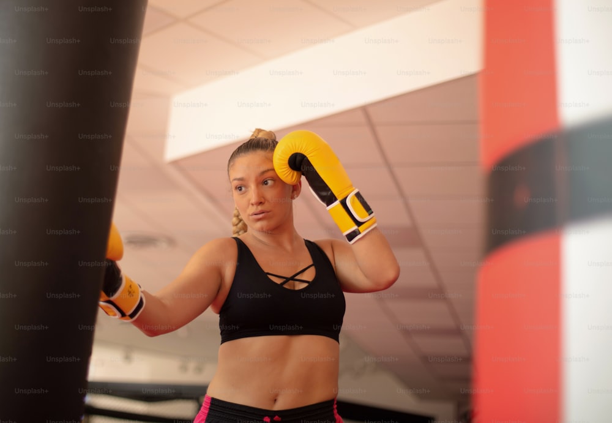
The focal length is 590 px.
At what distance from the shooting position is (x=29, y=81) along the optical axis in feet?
3.16

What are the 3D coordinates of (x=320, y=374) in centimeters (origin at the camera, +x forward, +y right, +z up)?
(126, 3, -35)

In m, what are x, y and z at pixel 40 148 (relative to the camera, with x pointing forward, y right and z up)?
(0.94, -0.42, 0.10)

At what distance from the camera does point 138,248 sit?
17.6 ft

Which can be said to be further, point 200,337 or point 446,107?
point 200,337

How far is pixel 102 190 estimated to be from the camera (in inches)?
39.5

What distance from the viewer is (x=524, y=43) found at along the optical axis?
1.02 m

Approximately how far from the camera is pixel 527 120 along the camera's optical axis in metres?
0.96

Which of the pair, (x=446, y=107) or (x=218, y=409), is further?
(x=446, y=107)

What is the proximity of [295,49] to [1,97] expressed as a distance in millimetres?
1990

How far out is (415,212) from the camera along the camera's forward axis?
4066mm

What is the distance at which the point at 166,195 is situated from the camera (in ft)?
13.7

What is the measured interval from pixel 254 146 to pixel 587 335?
0.81 meters

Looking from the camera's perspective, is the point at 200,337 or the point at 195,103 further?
the point at 200,337

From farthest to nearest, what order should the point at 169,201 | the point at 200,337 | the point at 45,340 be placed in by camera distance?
the point at 200,337, the point at 169,201, the point at 45,340

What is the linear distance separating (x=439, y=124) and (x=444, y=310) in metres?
3.56

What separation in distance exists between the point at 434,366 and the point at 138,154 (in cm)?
635

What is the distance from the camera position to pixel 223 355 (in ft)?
4.16

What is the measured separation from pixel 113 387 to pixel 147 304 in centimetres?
250

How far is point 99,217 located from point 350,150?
2378 millimetres

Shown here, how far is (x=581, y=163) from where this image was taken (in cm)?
94

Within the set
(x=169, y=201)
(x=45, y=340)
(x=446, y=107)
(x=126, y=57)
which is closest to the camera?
(x=45, y=340)

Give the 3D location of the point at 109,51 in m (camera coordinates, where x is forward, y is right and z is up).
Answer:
(1.03, -0.34, 0.28)
